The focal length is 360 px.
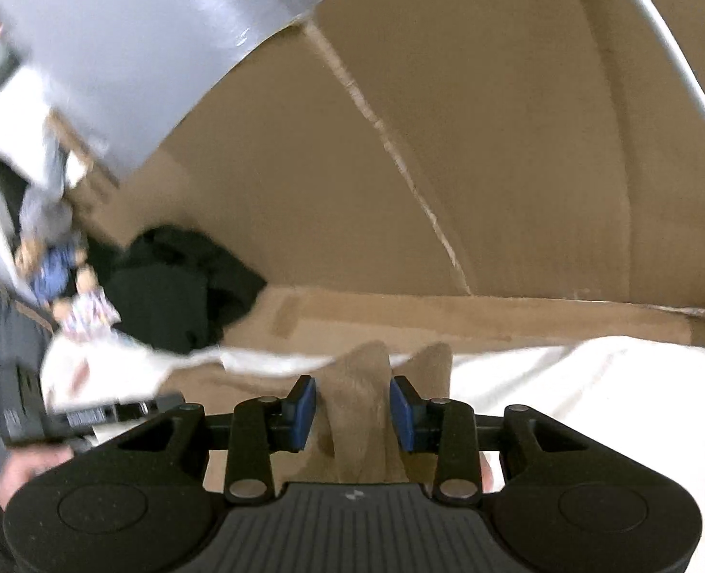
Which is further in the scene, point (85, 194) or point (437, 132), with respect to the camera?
point (85, 194)

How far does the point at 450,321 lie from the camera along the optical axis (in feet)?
0.841

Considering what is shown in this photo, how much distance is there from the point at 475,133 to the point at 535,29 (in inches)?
2.43

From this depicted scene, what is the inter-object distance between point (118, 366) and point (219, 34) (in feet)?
1.565

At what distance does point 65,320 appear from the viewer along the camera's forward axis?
1.976ft

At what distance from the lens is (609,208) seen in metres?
0.138

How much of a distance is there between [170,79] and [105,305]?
57.1 cm

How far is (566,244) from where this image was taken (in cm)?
17.2

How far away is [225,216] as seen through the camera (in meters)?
0.352

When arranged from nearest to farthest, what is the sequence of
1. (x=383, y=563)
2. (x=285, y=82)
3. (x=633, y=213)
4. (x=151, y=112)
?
(x=383, y=563), (x=633, y=213), (x=285, y=82), (x=151, y=112)

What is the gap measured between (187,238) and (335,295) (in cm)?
22.4

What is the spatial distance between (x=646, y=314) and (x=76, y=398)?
0.721 m

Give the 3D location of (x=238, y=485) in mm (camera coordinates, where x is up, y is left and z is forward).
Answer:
(-36, 21, 55)

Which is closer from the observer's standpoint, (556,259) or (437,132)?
(437,132)

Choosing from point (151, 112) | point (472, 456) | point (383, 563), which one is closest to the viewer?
point (383, 563)

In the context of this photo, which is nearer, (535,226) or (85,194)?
(535,226)

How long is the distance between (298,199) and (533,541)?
257 millimetres

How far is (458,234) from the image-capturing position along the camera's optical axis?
8.39 inches

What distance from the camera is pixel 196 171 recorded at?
295mm

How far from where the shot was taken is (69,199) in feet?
1.747

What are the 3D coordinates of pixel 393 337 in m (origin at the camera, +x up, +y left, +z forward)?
(-0.040, -0.032, 0.279)

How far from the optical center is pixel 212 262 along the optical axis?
436mm

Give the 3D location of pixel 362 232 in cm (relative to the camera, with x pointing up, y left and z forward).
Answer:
(4.0, -0.7, 25.9)
